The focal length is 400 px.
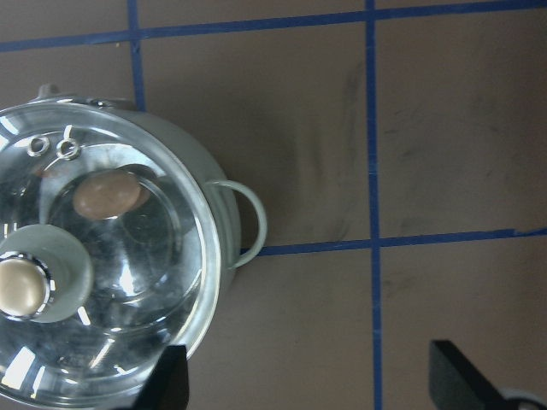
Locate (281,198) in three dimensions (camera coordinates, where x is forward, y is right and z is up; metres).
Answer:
(0.419, 0.003, 0.004)

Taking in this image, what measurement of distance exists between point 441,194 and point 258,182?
7.57 inches

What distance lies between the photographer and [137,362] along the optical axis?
33.2 centimetres

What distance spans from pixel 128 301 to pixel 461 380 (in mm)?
290

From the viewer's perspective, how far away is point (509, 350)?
0.436 meters

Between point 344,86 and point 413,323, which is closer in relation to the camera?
point 344,86

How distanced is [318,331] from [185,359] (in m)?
0.320

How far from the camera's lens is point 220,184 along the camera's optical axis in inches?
12.42

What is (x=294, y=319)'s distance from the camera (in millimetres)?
437

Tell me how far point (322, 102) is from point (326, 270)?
0.177 metres

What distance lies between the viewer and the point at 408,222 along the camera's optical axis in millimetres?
419

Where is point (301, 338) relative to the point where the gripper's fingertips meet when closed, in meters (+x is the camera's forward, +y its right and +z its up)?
(0.281, 0.014, -0.092)

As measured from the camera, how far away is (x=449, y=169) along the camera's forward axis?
41.0 centimetres

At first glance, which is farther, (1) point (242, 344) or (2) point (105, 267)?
(1) point (242, 344)

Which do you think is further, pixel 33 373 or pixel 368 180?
pixel 368 180

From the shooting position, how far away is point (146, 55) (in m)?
0.402

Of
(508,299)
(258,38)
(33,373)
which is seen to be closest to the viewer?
(33,373)

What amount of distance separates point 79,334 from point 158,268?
0.088 metres

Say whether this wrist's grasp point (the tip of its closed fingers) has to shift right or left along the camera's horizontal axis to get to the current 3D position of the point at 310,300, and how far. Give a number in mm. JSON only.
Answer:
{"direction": "right", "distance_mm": 24}

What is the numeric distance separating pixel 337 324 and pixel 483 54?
0.319 m

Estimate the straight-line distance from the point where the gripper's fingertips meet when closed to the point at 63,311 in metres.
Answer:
0.197

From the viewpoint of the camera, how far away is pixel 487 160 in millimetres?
408

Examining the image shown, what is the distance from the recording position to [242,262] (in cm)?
36.1

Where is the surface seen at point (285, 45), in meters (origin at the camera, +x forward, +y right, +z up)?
(0.398, 0.006, 0.158)

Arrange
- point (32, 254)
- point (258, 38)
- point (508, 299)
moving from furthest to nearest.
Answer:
point (508, 299), point (258, 38), point (32, 254)

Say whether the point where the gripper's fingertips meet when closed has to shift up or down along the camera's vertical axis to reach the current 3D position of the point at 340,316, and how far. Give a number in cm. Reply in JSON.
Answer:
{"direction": "down", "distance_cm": 6.6}

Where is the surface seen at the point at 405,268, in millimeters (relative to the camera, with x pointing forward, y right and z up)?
(426, 137, -71)
